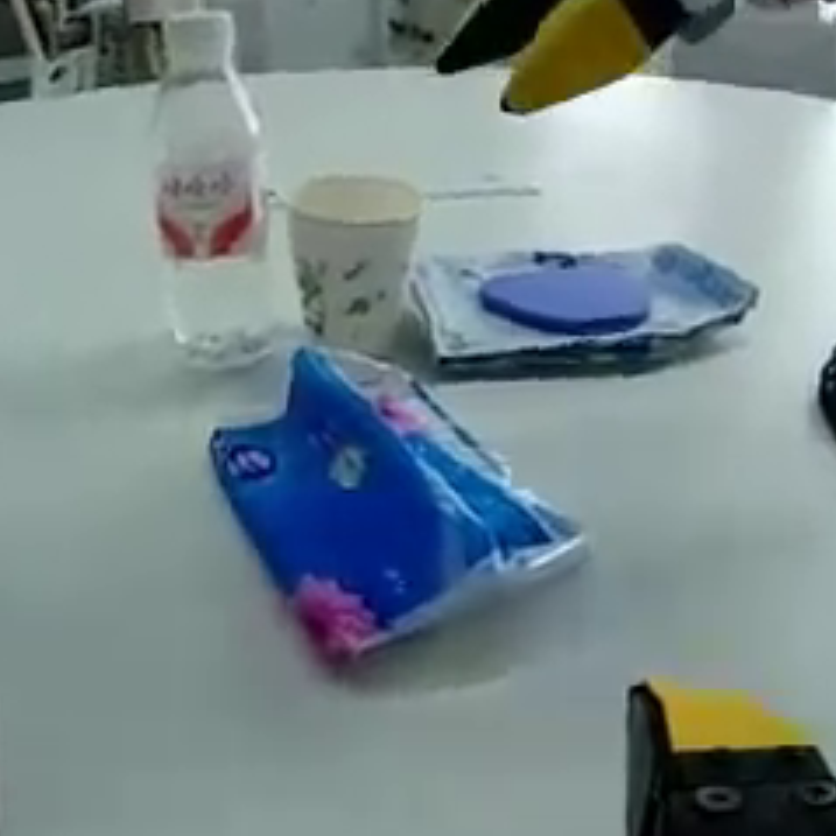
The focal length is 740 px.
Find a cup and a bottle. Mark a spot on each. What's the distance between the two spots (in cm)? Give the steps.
Cup: at (351, 225), depth ≈ 33.6 cm
Bottle: at (211, 232), depth ≈ 33.8 cm
Difference across the image ≈ 6.5 cm
Depth difference = 33.8 - 33.6 = 0.2 cm
Distance = √(difference across the image² + depth difference²) = √(6.5² + 0.2²) = 6.5 cm
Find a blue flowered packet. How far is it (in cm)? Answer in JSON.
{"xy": [383, 522], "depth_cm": 26.4}
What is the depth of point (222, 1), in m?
1.643
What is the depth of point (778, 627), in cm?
22.6
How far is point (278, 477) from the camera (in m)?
0.299
